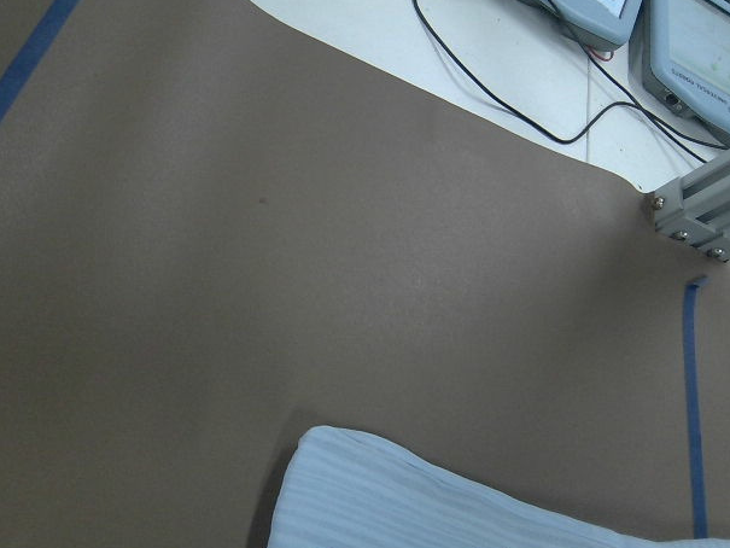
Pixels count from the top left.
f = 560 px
Question: Find the difference in distance from the camera, the spot at (331, 184) versus the spot at (31, 406). Answer in a sentence.
Answer: The spot at (331, 184) is 8.8cm farther back.

Question: depth of the spot at (286, 490)
Tell me briefly.
Answer: 22.7cm, roughly.

Question: how far away is the spot at (31, 406) from the spot at (433, 351)
Tell me briefly.
Answer: Around 17.3cm.

Question: Along the viewing direction, how far away is the spot at (480, 252)? Tell me briefly.
Answer: Maybe 31.4cm.

Question: The spot at (433, 351) — depth? Tell me briefly.
Answer: Around 27.9cm.

Question: What is the depth value of the spot at (535, 433)? Tell me briefly.
Answer: Somewhere near 28.3cm.

Question: is the spot at (486, 401) further away than 40cm from cam
Answer: no

Question: How far from the spot at (286, 490) is the spot at (480, 252)? Tell me briefly.
Answer: Around 16.4cm.

